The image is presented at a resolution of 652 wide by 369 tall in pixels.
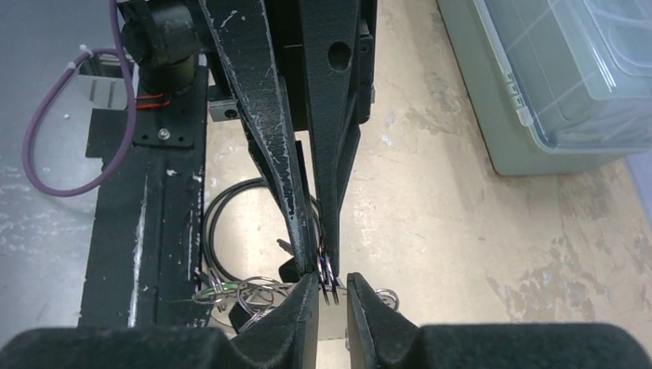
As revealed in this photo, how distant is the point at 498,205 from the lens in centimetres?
58.4

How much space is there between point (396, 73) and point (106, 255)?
476mm

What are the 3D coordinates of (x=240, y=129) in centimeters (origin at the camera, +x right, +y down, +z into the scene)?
(-11.1, -7.1, 53.3)

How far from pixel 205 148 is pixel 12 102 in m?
0.215

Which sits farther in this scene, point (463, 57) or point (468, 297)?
point (463, 57)

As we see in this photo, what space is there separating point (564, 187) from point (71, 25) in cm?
74.7

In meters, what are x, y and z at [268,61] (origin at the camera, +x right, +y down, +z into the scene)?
(-0.019, -0.041, 0.135)

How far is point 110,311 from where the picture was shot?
1.324 feet

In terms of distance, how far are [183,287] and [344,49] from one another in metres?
0.368

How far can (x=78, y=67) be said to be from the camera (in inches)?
19.87

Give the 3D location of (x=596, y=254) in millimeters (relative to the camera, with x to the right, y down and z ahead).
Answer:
(412, 106, 594)

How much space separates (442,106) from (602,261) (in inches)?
13.34

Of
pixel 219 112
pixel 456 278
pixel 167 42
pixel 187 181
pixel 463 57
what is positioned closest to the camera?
pixel 219 112

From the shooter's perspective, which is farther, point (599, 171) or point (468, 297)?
point (599, 171)

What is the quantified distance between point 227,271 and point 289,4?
0.363m

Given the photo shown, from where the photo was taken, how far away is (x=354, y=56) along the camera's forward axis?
0.161 metres

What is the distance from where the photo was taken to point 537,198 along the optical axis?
2.000 ft

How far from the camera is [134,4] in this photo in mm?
383

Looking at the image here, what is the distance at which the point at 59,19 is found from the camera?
52.7 cm

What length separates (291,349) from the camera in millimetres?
71

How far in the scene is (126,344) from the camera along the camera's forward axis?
34mm

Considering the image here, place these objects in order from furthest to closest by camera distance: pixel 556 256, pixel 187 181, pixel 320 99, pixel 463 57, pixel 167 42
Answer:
pixel 463 57 > pixel 556 256 > pixel 187 181 > pixel 167 42 > pixel 320 99

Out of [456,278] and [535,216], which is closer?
[456,278]
